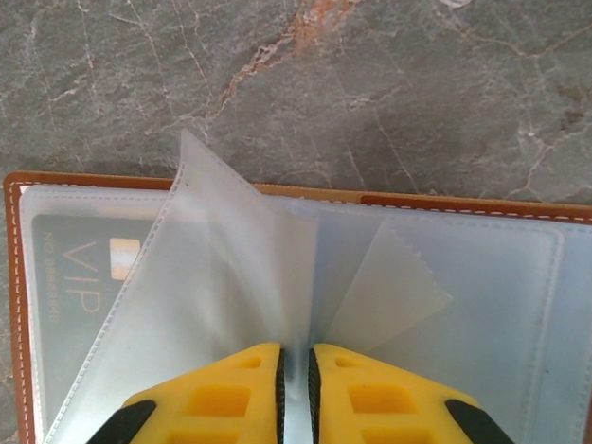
What is the distance between the camera and pixel (275, 152)?
=> About 9.1 centimeters
How far away from the viewer does pixel (77, 324) sit?
=> About 10.2 centimeters
Find the real distance, not the image one, between pixel (512, 79) and pixel (77, 324).
=> About 12.3 centimeters
Which is closer to the camera if you compare pixel (114, 64) and pixel (512, 79)?
=> Pixel (512, 79)
Pixel (440, 147) closer than 14 centimeters to the lens?
=> Yes
How far does pixel (315, 189) lie from the point of view of this shot?
=> About 8.9 centimeters
Looking at this photo, what's the depth of pixel (552, 304)?
=> About 7.7 centimeters
